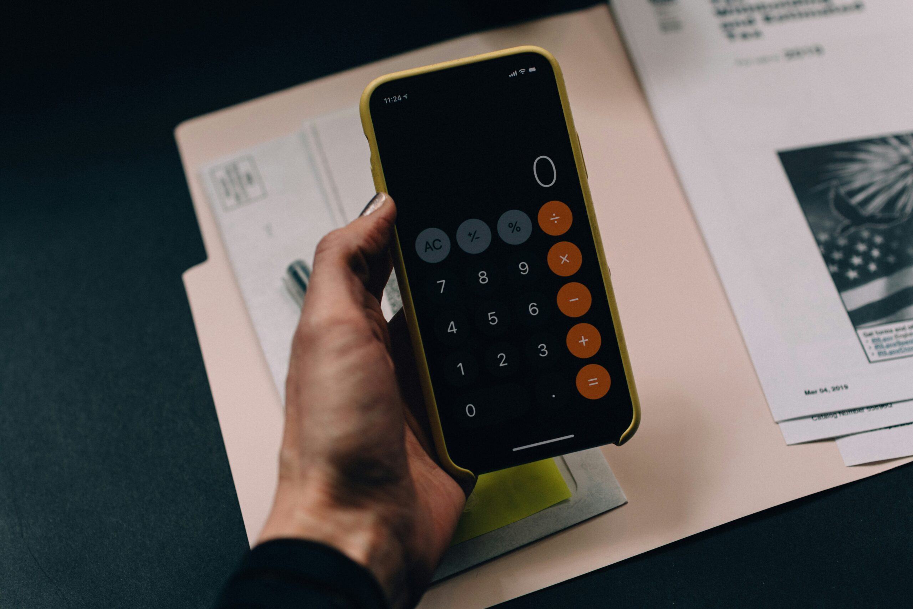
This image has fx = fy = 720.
### Of the point at 868,244 and the smartphone at 499,262, which is a longer way from the camera? Answer in a sentence.
The point at 868,244 is further away.

### Which is the more distant of the point at 141,96 and the yellow phone case at 399,254? Answer in a sentence.
That's the point at 141,96.

### How far is the yellow sticky note at 510,498 from me, looking through this camera? Tell me briefly.
Approximately 10.9 inches.

### Determine whether the point at 349,175 is located at a distance greater than 30 inches from the camera. (Y/N)
N

### depth from camera for the point at 835,275
Tell me briefly.
12.1 inches.

### Compute the norm of the vector from the yellow sticky note at 510,498 to the smartphone at 499,262. Answer in a sentence.
They're about 3.6 inches apart.

